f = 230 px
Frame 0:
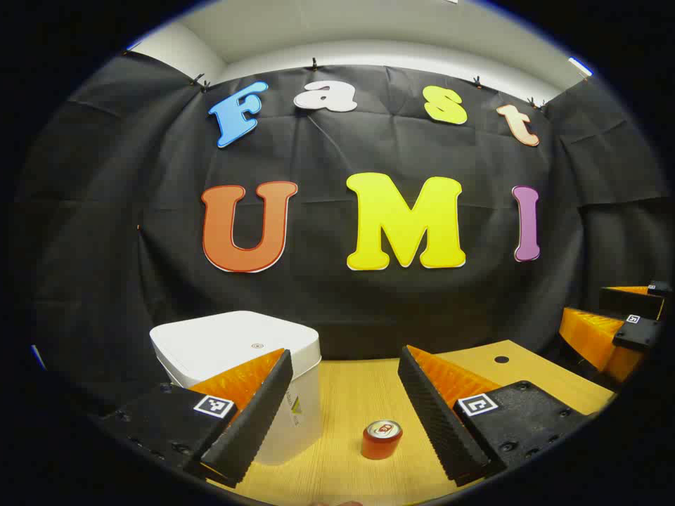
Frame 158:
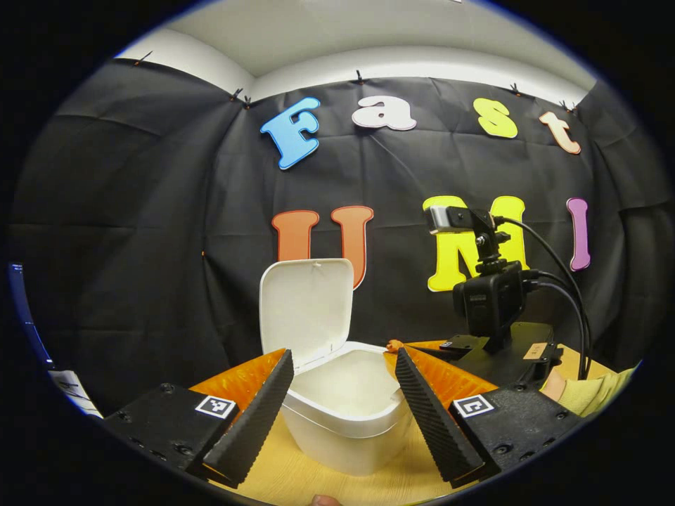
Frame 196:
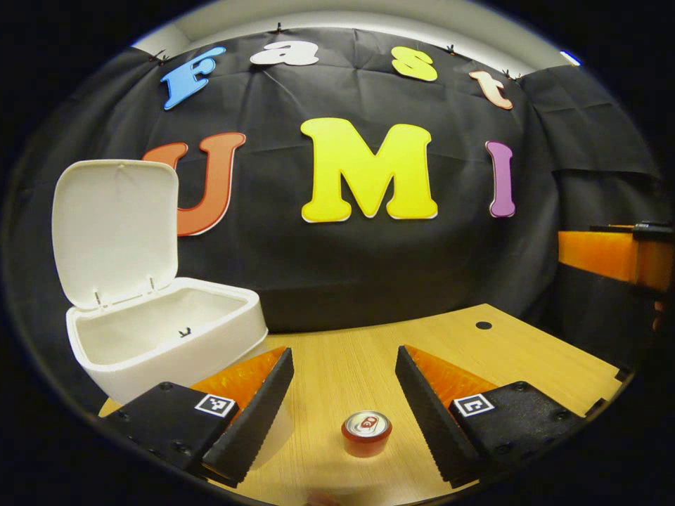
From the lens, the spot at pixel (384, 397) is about 321 mm away.
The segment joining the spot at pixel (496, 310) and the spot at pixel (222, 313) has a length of 772 mm.
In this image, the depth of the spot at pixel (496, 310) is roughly 595 mm.
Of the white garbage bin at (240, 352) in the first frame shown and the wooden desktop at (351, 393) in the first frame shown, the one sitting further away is the wooden desktop.
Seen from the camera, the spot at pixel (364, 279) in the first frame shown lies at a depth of 571 mm.
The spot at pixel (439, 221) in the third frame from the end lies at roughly 576 mm from the camera.
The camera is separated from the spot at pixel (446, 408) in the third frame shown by 61 mm.
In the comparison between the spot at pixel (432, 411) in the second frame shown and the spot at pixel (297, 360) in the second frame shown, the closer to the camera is the spot at pixel (432, 411) in the second frame shown.
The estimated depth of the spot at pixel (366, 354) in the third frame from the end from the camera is 576 mm.
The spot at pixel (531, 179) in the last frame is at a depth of 531 mm.
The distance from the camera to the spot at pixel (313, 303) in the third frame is 521 mm.
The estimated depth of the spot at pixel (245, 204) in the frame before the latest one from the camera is 681 mm.
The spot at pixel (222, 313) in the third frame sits 268 mm from the camera.
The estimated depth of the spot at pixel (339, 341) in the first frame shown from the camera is 571 mm.
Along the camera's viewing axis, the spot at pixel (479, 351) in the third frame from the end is 558 mm out.
